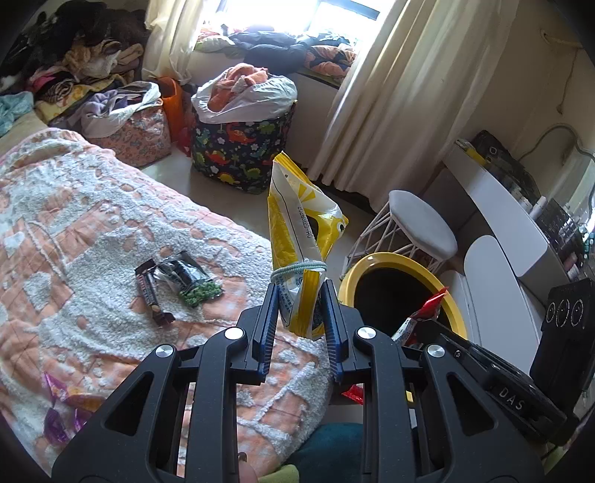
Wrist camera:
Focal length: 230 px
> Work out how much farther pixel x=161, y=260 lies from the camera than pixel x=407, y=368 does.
About 19 cm.
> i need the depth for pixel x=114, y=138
About 80 cm.
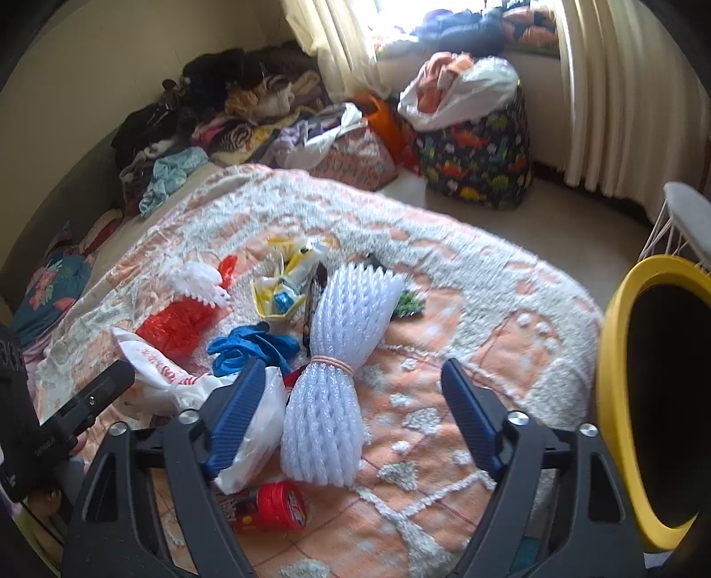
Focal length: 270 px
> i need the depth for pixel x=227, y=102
About 114 cm.
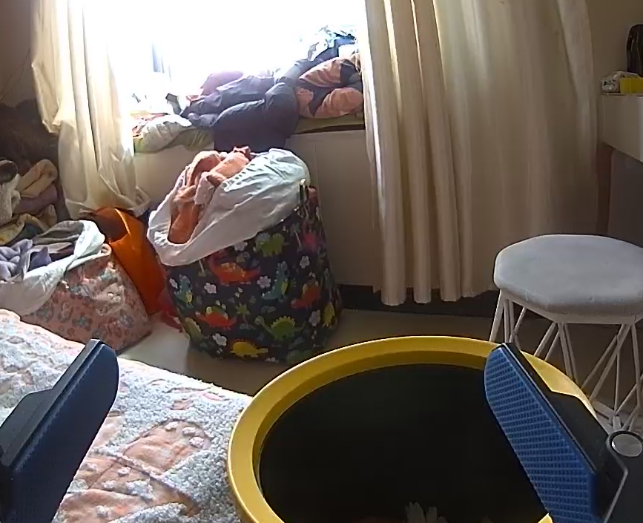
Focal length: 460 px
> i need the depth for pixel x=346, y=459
About 43 cm.
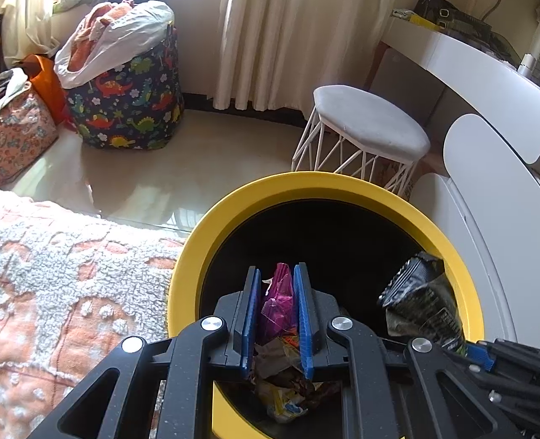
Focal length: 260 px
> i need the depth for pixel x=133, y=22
About 60 cm.
